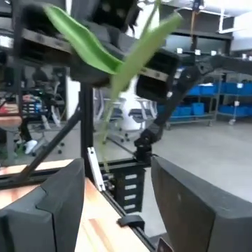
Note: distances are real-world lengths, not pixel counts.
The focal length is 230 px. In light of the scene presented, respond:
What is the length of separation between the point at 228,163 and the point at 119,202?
293.2cm

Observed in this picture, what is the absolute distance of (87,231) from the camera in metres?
0.50

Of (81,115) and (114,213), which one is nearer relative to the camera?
(114,213)

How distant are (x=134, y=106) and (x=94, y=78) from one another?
404.2 cm

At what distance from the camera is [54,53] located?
238 millimetres

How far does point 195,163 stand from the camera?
331.0cm

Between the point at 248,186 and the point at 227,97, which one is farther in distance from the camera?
the point at 227,97

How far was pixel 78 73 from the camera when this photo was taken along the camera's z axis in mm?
236

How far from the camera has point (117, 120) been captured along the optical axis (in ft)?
14.12

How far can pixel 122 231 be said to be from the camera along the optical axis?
0.52 metres

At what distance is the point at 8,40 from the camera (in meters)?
0.43

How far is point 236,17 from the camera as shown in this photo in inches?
216.21

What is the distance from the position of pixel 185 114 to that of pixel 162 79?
17.296 feet

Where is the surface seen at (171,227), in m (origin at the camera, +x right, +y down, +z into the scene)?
(0.017, 0.038, 0.087)

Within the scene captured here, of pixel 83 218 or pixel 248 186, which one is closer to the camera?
pixel 83 218

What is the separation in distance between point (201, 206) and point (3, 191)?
712 mm

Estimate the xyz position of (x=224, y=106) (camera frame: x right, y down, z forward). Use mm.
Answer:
(2379, -465, 5807)
